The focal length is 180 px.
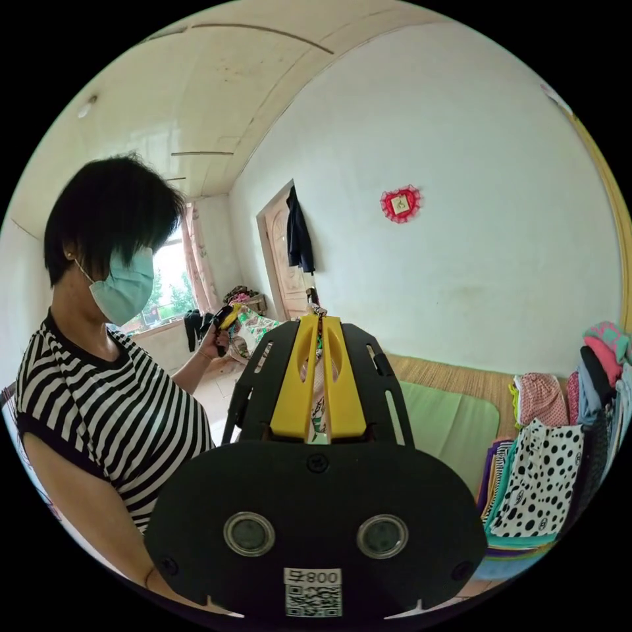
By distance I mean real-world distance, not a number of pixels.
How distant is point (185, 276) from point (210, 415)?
8.283 ft

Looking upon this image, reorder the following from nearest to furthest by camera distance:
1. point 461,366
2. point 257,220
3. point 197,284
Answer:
point 461,366, point 257,220, point 197,284

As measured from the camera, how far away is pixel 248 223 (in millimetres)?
2573

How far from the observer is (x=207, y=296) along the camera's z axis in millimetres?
2973

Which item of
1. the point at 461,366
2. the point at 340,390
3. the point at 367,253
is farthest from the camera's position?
the point at 367,253

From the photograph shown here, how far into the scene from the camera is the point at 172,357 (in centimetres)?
279.0

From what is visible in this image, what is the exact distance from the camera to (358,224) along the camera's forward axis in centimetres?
124.7

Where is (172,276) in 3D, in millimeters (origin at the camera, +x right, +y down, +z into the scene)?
(-2742, -842, 2789)

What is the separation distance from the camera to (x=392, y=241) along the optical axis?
3.617 ft

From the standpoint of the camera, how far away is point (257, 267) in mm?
2763

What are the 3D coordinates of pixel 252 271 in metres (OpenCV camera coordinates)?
(-1.120, -0.837, 2.957)

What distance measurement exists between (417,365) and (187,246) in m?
3.76

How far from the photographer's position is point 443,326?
1014mm

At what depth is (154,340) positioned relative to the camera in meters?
2.56

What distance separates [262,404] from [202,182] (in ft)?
12.11

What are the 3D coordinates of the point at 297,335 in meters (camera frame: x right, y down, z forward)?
(-0.012, 0.008, 0.099)

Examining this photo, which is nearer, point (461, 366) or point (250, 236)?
point (461, 366)

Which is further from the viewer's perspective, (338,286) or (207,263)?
(207,263)

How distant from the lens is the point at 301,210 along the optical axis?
1.64 metres

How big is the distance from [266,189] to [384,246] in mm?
1780

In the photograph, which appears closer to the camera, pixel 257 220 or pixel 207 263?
pixel 257 220

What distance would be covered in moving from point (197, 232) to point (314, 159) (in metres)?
2.57

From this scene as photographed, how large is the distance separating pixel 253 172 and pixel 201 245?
5.221 feet
